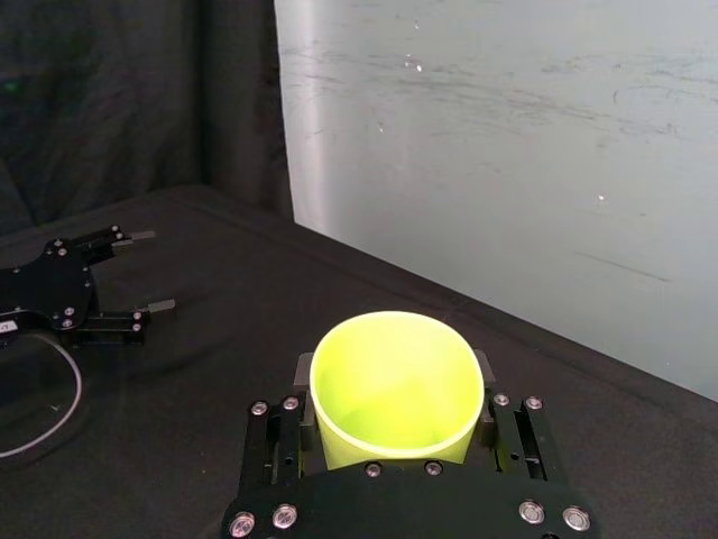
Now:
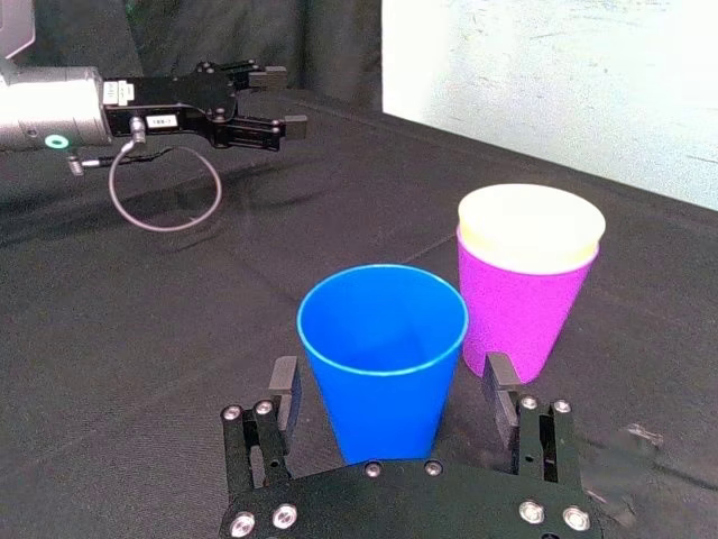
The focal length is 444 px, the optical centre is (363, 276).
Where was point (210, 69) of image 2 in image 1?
[62, 248]
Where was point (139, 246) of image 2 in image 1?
out of view
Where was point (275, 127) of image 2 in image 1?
[136, 323]
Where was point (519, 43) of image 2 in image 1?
[418, 138]
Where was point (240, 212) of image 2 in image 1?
[114, 389]
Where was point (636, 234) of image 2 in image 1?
[530, 393]
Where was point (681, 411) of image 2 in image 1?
out of view
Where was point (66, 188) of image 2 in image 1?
out of view
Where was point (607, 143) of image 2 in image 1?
[507, 235]
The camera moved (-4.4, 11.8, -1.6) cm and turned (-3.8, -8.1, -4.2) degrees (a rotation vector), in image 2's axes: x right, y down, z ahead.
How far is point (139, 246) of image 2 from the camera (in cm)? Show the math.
Match in image 1: out of view, so can't triangulate
Depth by eye ≈ 37.8 cm
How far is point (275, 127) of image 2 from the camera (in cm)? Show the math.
Match in image 1: (136, 323)
Lens distortion: small
Without the rotation = (136, 323) rotated by (3.8, 8.1, 4.2) degrees = (209, 278)
Shift in y = 278 - 127 = 151 px
Pixels from centre = 278 - 276 = 2 px
Depth = (focal length * move down - pixels from centre * move ahead) / shift = (444 * 11.8 - 2 * (-1.6)) / 151 = (5239.2 - (-3.2)) / 151 = 5242.4 / 151 = 34.7 cm
